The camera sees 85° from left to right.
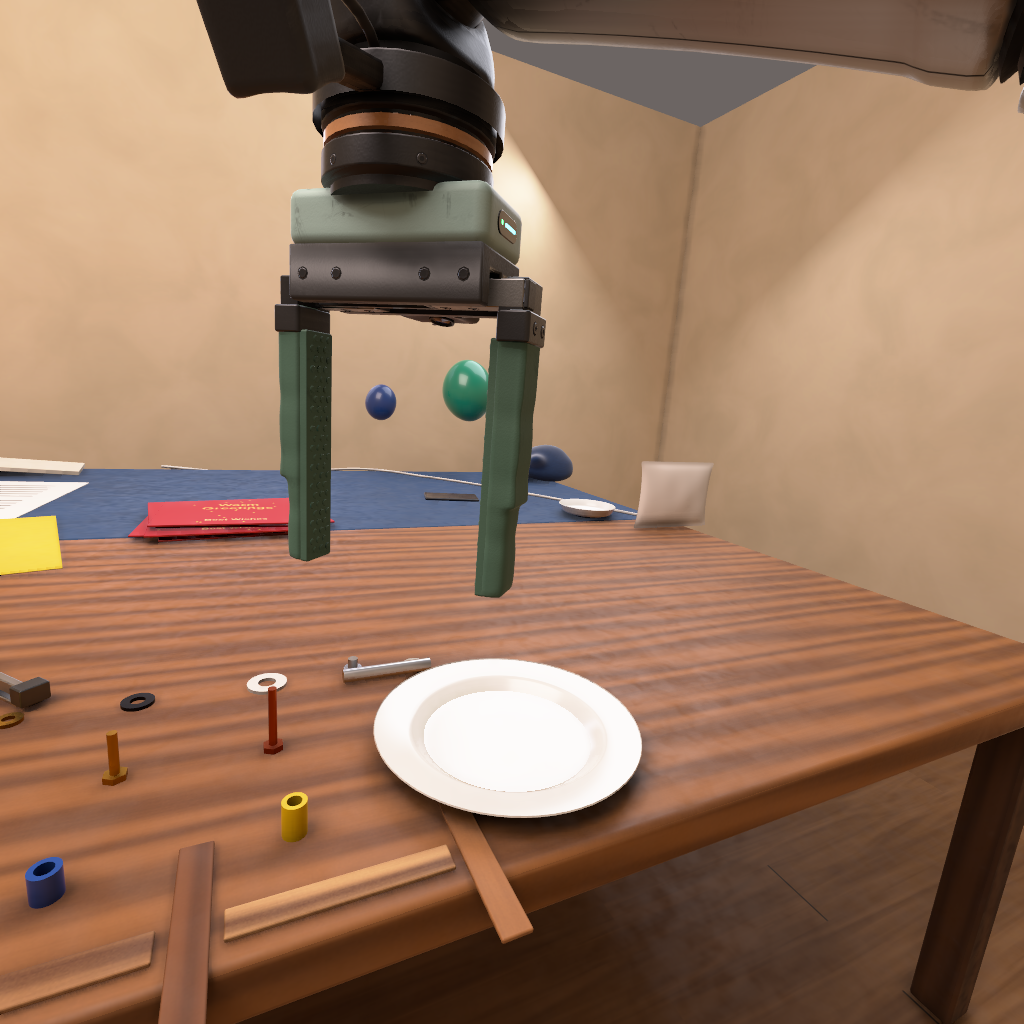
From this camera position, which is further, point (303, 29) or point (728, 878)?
point (728, 878)

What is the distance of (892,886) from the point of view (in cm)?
134.2

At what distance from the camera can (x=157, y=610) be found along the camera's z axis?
2.804ft

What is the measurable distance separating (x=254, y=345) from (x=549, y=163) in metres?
1.797

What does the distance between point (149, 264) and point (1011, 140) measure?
10.871 ft

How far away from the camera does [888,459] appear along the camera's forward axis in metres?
2.396

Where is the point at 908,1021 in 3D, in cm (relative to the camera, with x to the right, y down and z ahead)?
(73.6, 94.6, 104.2)

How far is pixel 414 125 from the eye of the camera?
18.3 cm

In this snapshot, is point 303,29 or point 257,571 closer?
point 303,29

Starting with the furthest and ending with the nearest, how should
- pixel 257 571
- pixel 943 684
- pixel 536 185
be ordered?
pixel 536 185 > pixel 257 571 > pixel 943 684

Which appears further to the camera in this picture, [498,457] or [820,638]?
[820,638]

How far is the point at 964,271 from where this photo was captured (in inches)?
83.87

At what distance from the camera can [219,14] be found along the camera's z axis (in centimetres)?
12.7

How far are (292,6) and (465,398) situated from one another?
2232 millimetres

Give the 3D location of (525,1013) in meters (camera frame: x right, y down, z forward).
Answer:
(0.024, 0.899, 1.006)

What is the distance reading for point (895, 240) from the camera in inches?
92.52

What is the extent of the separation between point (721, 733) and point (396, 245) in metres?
0.631

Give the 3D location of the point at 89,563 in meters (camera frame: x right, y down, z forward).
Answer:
(-0.777, 0.095, 1.031)

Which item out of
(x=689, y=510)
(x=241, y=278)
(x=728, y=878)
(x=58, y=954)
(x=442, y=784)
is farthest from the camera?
(x=241, y=278)

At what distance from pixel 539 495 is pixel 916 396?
1.623m

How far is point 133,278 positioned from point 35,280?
329mm

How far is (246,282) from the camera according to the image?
2.499 metres

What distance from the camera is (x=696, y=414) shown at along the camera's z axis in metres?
3.394
